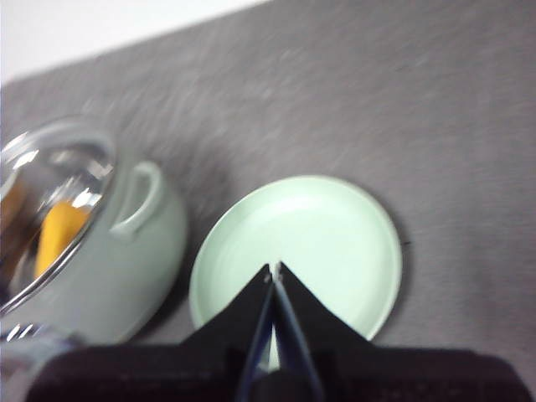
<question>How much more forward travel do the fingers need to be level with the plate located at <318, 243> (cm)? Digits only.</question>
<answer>21.9</answer>
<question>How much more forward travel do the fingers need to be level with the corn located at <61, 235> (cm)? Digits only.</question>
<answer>24.2</answer>
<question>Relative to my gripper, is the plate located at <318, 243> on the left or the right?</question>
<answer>right</answer>
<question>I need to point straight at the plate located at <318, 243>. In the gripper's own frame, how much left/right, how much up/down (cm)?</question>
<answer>right: 4.4, then down: 10.4</answer>
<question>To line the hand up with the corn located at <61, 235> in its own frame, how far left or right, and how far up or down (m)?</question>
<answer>left: 0.222, then down: 0.106</answer>
